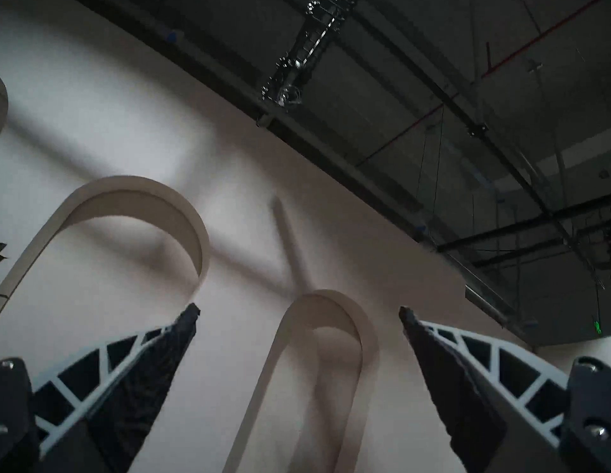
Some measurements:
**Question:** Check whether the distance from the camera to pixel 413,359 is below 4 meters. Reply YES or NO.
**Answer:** YES

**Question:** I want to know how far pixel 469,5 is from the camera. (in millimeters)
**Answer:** 2516 millimeters

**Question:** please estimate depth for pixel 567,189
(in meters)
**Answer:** 3.707 meters

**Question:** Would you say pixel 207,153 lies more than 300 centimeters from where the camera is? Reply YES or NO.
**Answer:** NO

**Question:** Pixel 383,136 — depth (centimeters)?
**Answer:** 402.7 centimeters

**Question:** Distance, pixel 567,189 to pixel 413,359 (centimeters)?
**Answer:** 350.4 centimeters

